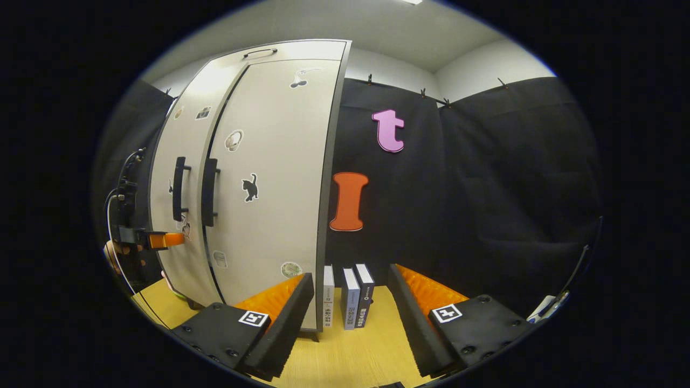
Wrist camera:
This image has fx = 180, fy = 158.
**Question:** what depth is the cabinet near 269,177 at
Tell me briefly.
**Answer:** Somewhere near 0.303 m.

**Question:** Can you tell if the spot at 371,320 is more than 1 m away from the camera?
**Answer:** no

**Question:** Which has more distance from the camera: the spot at 469,259 or the spot at 257,101? Answer in a sentence.
**Answer:** I'd go with the spot at 469,259.

**Question:** Depth-wise, the spot at 288,258 or the black cloth wall near 485,188: which comes first? Tell me briefly.
**Answer:** The spot at 288,258, I think.

**Question:** What's the straight distance from the cabinet near 269,177 over to the spot at 469,259? Tell me briefly.
**Answer:** Looks like 0.950 m.

